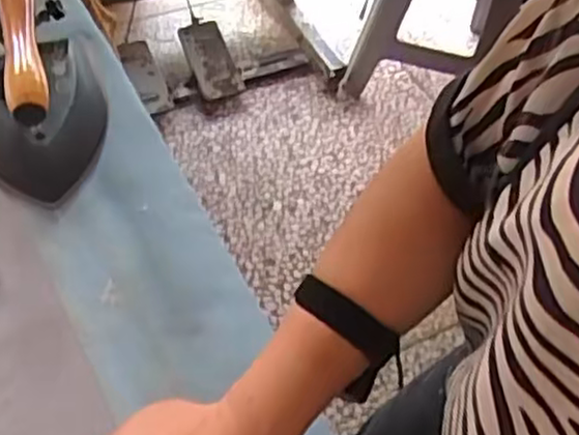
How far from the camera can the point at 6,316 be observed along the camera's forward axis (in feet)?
1.856

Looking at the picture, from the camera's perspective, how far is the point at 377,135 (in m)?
1.949

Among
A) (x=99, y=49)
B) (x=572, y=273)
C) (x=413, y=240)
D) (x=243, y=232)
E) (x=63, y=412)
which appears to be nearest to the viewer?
(x=572, y=273)

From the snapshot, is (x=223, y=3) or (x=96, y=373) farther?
(x=223, y=3)

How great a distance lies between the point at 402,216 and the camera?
0.442 m

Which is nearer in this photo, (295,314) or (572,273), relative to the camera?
(572,273)

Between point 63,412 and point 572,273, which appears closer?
point 572,273

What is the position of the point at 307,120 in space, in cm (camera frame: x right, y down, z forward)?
(4.6, -25.6, 194.0)

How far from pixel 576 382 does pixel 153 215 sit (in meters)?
0.400

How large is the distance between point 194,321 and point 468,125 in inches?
10.86

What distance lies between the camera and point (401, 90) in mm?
2103

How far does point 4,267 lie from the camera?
583 mm

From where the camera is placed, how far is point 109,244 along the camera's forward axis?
60.8 cm

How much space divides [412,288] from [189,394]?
20.5cm

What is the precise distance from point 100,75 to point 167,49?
51.83 inches

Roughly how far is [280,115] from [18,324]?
1.415 metres

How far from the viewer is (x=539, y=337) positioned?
0.315m

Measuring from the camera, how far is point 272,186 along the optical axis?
5.778 ft

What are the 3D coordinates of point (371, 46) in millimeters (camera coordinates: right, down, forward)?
(211, -444, 1906)

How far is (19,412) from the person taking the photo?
1.728ft

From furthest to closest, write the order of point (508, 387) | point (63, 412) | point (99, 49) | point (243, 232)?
point (243, 232)
point (99, 49)
point (63, 412)
point (508, 387)

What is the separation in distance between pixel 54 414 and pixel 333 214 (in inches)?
49.51

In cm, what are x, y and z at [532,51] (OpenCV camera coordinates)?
(12.0, -8.3, 37.2)
